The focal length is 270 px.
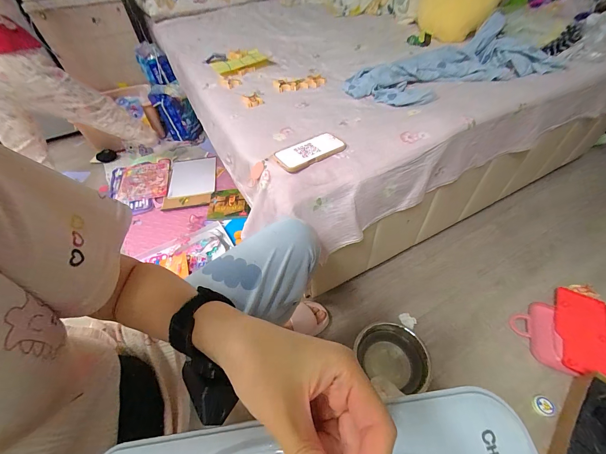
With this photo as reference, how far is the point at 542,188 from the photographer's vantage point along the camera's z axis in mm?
1210

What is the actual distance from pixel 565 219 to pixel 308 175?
1.15 meters

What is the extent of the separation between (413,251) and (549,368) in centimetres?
47.6

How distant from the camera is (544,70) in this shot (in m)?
0.80

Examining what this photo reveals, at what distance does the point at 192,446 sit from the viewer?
0.689ft

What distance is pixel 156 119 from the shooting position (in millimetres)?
1481

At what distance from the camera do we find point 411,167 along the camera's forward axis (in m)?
0.64

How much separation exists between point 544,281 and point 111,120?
1.72 m

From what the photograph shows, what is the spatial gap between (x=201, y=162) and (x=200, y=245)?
576mm

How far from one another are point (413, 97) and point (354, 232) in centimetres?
41.9

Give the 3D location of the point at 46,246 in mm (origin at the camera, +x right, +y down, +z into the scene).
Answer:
(-221, 17, 236)

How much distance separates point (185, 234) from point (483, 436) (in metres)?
1.12

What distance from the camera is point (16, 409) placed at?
205 mm

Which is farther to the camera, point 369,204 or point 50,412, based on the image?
point 369,204

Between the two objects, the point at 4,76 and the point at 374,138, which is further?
the point at 4,76

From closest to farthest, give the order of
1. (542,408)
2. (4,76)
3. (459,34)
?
1. (542,408)
2. (4,76)
3. (459,34)

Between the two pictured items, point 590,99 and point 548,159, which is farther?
point 548,159

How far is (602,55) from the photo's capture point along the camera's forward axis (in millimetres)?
855

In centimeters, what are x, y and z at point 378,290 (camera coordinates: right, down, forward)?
(25.5, 21.4, 92.4)

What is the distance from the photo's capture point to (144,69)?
4.790 feet

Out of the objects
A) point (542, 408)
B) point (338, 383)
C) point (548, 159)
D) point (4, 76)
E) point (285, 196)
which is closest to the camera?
point (338, 383)

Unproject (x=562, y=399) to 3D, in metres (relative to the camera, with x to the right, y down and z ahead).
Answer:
(0.654, 0.435, 0.693)

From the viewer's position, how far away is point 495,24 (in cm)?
87.8
